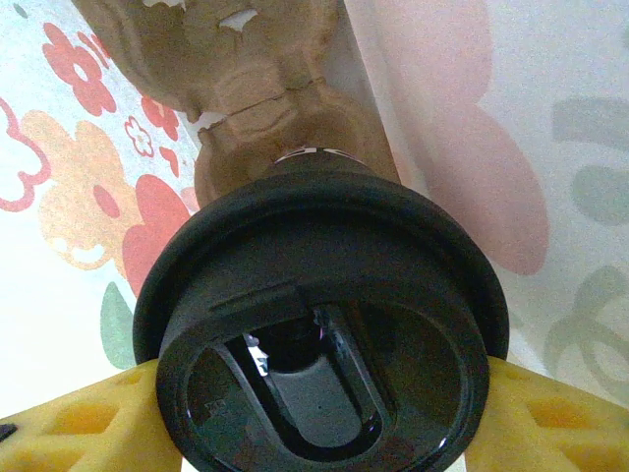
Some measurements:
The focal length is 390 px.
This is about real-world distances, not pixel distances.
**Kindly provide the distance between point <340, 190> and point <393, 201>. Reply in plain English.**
That's roughly 1.1 centimetres.

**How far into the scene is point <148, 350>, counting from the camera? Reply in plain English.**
Roughly 9.2 centimetres.

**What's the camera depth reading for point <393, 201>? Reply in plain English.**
Maybe 7.7 centimetres.

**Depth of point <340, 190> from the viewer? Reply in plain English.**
Roughly 7.7 centimetres.

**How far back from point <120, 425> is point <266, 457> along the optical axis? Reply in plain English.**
The gap is 2.0 centimetres.

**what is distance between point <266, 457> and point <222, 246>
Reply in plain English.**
Best guess: 4.9 centimetres.

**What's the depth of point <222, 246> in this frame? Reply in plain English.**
Estimated at 8.2 centimetres.

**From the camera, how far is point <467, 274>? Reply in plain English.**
The depth is 8.5 centimetres.

